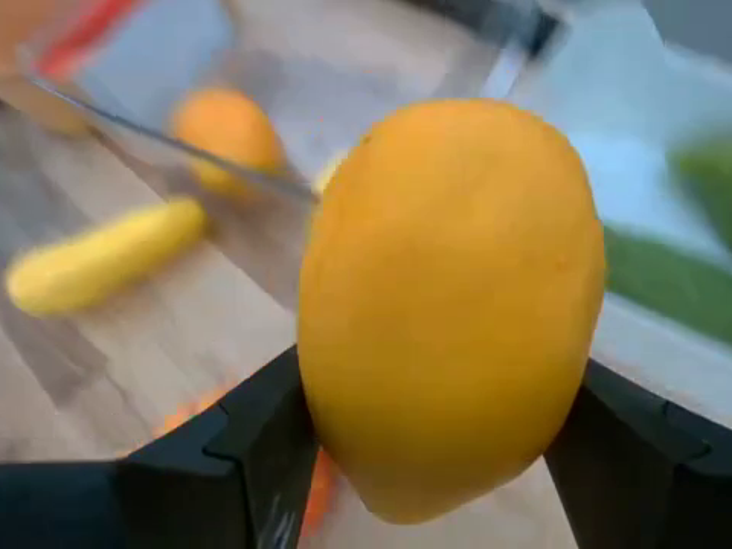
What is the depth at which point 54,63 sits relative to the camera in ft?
1.27

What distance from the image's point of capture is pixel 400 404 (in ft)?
0.23

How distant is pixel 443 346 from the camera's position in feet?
0.23

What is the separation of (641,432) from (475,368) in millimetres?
23

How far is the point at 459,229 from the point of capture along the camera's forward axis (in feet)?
0.22

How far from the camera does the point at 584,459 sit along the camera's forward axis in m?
0.08

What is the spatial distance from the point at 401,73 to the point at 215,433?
320 mm

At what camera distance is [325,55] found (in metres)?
0.36

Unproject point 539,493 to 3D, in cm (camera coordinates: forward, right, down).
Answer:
(21.8, 7.8, 9.9)

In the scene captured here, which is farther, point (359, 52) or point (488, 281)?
point (359, 52)

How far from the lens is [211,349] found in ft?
0.94

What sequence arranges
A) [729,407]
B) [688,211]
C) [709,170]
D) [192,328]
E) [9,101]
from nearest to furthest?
[729,407] < [709,170] < [688,211] < [192,328] < [9,101]

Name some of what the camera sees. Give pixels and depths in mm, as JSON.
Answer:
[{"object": "yellow-orange fruit", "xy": [449, 298], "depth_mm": 68}]

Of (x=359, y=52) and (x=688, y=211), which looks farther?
(x=359, y=52)

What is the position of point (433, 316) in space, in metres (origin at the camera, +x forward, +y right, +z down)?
(0.069, 0.010, 0.006)

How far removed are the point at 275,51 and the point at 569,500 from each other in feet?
1.23

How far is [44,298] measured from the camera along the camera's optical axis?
0.960 feet

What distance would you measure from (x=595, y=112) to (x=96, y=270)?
11.85 inches
